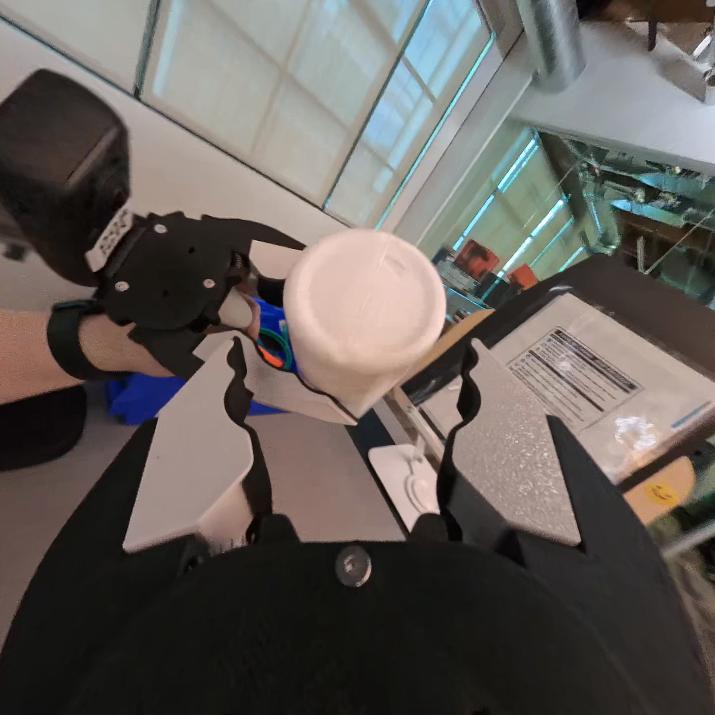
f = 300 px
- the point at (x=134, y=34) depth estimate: 1.79 m
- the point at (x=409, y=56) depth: 2.54 m
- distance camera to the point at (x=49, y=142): 0.09 m
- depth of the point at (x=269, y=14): 2.00 m
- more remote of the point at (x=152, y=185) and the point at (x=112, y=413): the point at (x=152, y=185)
